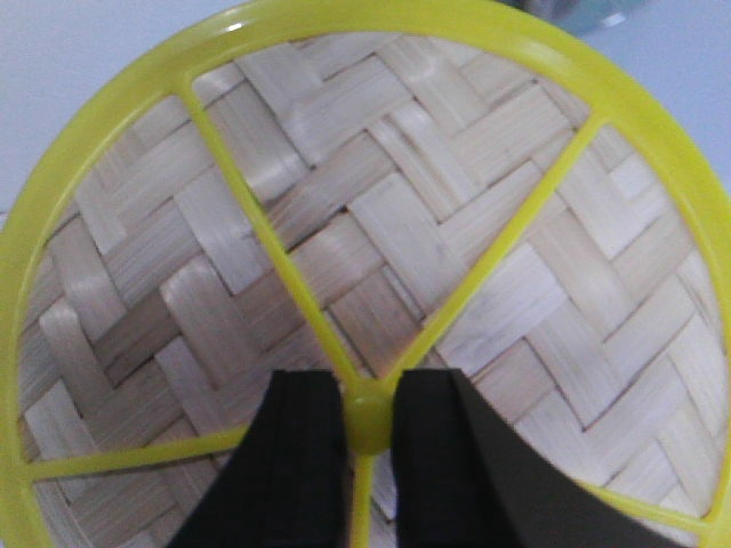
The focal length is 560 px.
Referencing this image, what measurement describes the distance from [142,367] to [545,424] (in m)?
0.090

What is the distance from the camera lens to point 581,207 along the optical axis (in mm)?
137

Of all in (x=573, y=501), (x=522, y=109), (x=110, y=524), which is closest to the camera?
(x=573, y=501)

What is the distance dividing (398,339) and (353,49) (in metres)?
0.077

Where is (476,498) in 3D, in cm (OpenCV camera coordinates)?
(1.7, 3.5, 8.3)

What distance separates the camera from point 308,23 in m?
0.146

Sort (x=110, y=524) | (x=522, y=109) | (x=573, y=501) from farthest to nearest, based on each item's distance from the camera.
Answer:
(x=522, y=109) → (x=110, y=524) → (x=573, y=501)

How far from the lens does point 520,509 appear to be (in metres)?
0.072

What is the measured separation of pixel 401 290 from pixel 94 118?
0.088 m

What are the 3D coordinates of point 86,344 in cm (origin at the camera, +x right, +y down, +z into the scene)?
(-6.2, 1.9, 12.8)

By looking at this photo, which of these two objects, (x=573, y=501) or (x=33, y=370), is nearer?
(x=573, y=501)

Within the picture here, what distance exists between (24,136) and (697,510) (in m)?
0.341

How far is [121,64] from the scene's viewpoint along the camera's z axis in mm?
313

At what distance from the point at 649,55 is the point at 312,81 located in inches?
9.45

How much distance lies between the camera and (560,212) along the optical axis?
0.136m

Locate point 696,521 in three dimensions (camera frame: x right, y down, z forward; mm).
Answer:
(75, 59, 127)

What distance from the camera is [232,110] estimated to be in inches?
5.45

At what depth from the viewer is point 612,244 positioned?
0.448ft

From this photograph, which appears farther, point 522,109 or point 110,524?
point 522,109

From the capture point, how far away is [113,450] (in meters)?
0.124

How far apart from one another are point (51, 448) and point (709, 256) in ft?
0.534

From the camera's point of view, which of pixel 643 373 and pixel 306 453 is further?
pixel 643 373

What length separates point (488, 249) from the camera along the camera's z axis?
0.429 feet
